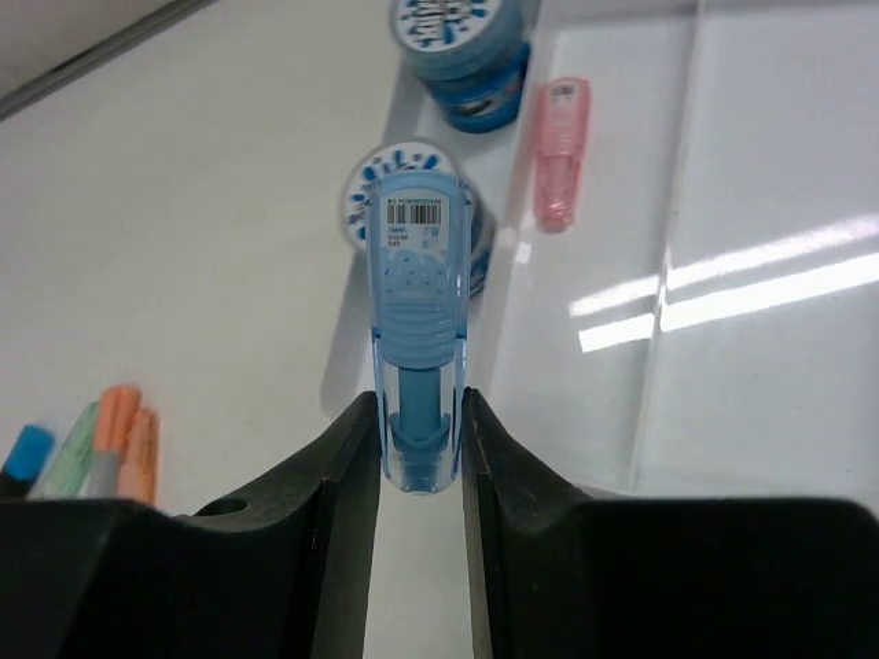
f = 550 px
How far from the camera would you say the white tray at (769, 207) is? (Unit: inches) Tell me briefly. 10.1 inches.
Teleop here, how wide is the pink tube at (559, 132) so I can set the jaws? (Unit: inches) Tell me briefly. About 1.0 inches.
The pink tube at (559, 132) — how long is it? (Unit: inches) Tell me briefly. Best guess, 3.5 inches.
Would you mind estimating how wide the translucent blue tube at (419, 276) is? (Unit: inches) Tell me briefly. Looks like 0.9 inches.
